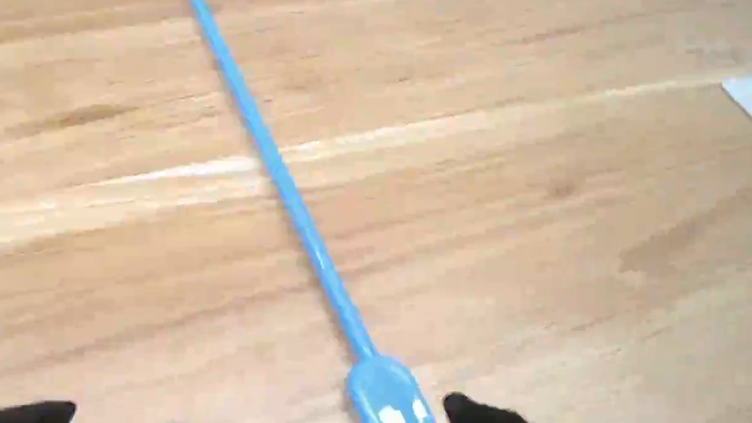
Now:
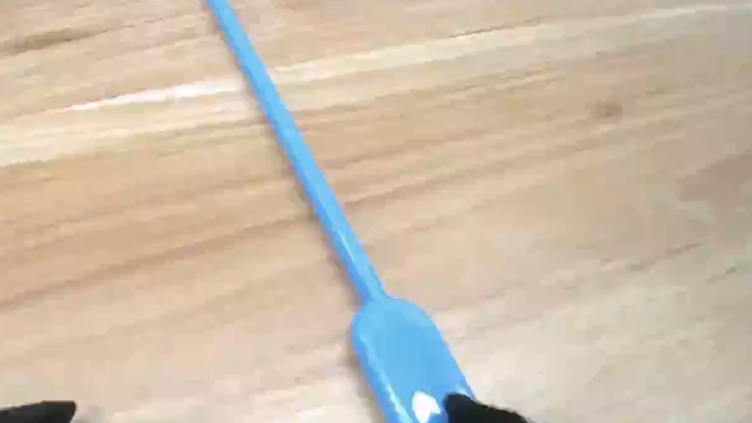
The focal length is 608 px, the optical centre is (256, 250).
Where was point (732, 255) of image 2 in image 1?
[661, 319]
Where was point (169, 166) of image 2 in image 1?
[195, 236]
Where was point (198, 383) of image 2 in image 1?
out of view
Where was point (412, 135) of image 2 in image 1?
[396, 211]
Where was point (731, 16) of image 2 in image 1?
[685, 91]
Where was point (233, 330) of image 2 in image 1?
[250, 380]
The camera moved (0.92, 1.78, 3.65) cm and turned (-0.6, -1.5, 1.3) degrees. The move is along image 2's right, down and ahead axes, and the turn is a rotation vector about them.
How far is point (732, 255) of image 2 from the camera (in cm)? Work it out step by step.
Match in image 1: (661, 319)
Lens distortion: too large to triangulate
Depth by eye ≈ 16.7 cm
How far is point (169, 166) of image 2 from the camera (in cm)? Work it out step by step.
Match in image 1: (195, 236)
Lens distortion: small
Without the rotation = (195, 236) rotated by (0.6, 1.5, -1.3) degrees = (211, 231)
Disparity in y = 231 − 166 = 65 px
Pixels from centre = 231 − 250 = -19 px
Depth = (focal length × move down − pixels from centre × move ahead) / disparity = (608 × 1.78 − (-19) × 3.65) / 65 = (1082.24 − (-69.35)) / 65 = 1151.59 / 65 = 17.7 cm
